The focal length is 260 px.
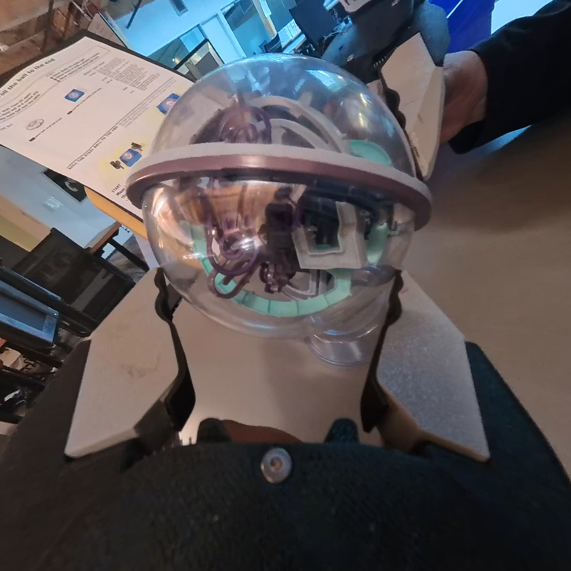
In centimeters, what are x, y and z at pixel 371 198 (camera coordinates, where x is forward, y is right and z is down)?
(9.5, 3.2, -3.2)

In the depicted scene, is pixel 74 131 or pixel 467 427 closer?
pixel 467 427

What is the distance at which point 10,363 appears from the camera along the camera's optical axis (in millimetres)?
2398

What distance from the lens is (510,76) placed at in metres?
0.224

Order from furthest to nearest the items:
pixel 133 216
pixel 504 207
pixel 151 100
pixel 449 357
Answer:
1. pixel 151 100
2. pixel 133 216
3. pixel 504 207
4. pixel 449 357

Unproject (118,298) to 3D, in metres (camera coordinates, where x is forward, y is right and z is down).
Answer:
(1.981, -1.313, 0.106)

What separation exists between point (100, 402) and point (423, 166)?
0.544 ft

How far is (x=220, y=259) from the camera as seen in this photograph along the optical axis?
10.6 cm

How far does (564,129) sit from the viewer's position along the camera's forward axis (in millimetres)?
248

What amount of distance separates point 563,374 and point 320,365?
0.504 feet

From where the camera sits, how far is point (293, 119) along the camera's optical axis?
0.102 meters

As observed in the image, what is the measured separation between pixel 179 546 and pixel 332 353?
206 mm

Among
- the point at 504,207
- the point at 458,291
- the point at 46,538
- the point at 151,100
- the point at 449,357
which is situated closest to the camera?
the point at 46,538

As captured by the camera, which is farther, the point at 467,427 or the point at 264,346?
the point at 264,346

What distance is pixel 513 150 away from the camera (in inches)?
10.50

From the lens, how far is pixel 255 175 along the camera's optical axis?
0.282 feet

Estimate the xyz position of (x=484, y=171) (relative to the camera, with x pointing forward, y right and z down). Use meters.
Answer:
(0.271, 0.206, -0.118)

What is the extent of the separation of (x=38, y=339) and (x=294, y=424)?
1.771 feet

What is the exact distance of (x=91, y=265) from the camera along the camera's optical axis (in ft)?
6.106

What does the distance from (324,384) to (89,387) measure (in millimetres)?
186

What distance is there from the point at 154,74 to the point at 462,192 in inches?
21.13

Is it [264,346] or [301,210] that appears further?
[264,346]

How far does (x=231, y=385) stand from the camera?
11.05 inches
